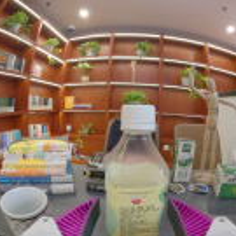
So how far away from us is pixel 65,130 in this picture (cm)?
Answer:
Around 266.8 centimetres.
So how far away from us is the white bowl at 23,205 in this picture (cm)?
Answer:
Around 18.0 centimetres.
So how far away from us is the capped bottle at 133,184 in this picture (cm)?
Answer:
Around 11.0 centimetres.
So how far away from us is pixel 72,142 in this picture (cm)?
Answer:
Around 265.7 centimetres.
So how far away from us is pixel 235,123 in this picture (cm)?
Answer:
Around 91.7 centimetres.
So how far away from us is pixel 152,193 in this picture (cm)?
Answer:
Around 11.2 centimetres.
